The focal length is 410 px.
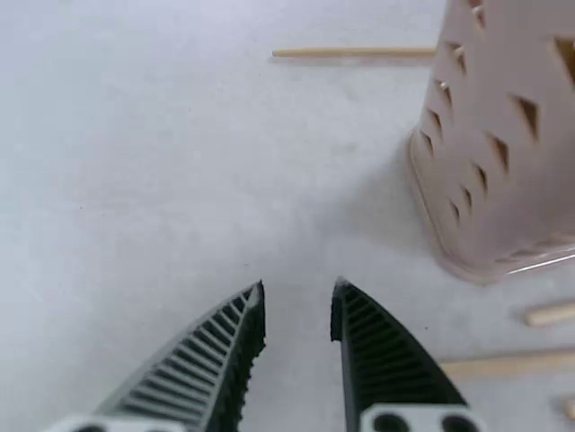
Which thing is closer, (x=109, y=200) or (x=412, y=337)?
(x=412, y=337)

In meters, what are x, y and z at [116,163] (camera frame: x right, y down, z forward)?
(-0.083, -0.024, 0.210)

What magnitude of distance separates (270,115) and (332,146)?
0.04 m

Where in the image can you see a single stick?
[355,53]

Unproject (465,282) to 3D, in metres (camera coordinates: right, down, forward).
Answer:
(0.079, 0.030, 0.172)

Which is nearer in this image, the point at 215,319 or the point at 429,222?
the point at 215,319

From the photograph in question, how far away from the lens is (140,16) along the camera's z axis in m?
0.23

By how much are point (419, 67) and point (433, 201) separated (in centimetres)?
7.0

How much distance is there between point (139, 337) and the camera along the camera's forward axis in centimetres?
18.7

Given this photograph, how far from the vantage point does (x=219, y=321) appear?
0.358ft

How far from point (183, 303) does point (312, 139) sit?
98mm

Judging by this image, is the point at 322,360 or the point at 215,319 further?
the point at 322,360

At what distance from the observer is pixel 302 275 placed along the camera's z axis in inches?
7.20

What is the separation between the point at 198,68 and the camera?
217mm

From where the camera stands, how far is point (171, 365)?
91 millimetres

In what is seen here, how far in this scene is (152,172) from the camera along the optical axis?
0.674 ft

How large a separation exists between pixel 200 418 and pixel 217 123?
0.505ft

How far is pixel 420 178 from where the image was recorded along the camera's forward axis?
0.18 m
